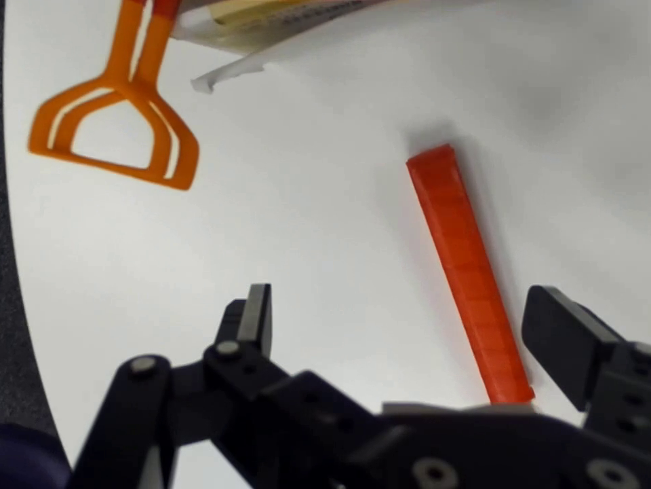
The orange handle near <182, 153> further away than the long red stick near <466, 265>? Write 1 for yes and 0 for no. 0
